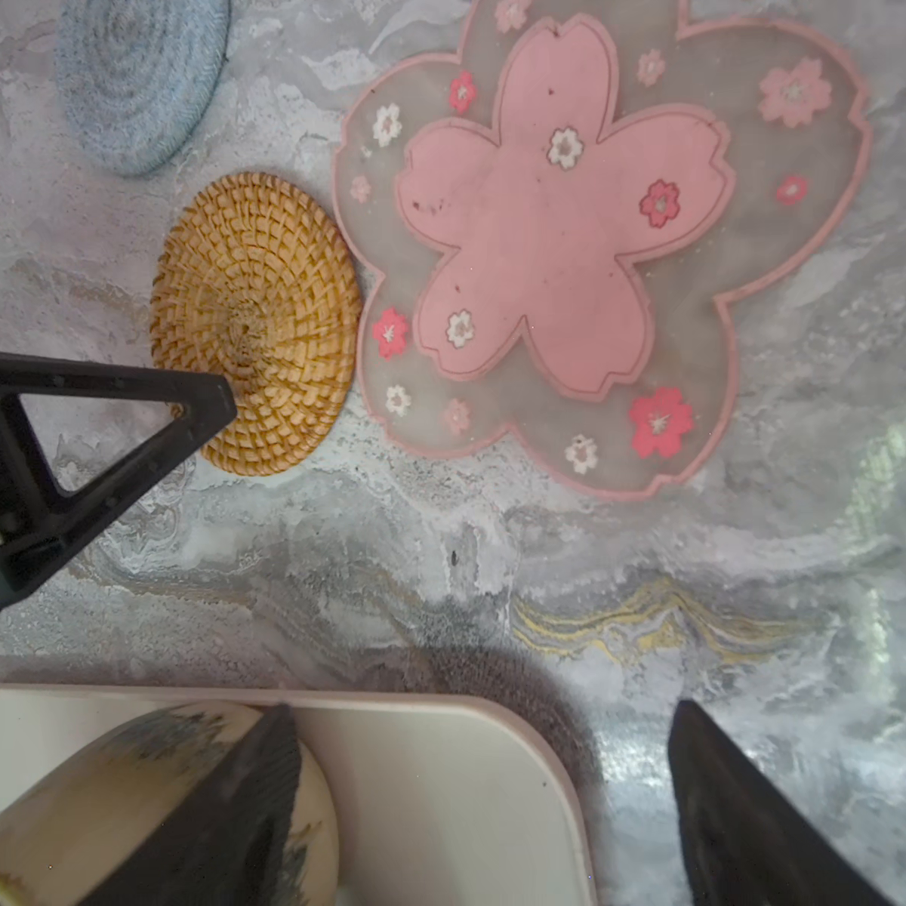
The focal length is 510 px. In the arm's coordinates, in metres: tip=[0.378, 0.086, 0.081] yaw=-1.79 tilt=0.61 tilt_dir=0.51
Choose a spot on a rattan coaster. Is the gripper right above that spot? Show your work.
Rattan coaster: at (256, 291)
Spot straight below the gripper: (566, 611)
Error right in the image: about -0.117 m
Error up in the image: about 0.102 m
Image right, in the arm's axes = (cos(yaw), sin(yaw)) = (cos(-1.79), sin(-1.79)) = (-0.217, -0.976)
Image up, in the arm's axes = (-sin(yaw), cos(yaw)) = (0.976, -0.217)
Move = error right * image right + error up * image up = -0.117 * (-0.217, -0.976) + 0.102 * (0.976, -0.217) = (0.125, 0.092) m
Target = tip + move = (0.378, 0.086) + (0.125, 0.092) = (0.503, 0.178) m
Distance to move = sqrt(0.125^2 + 0.092^2) = 0.155 m
Lined up (within 0.02 m)? 0.155 >= 0.02, so no
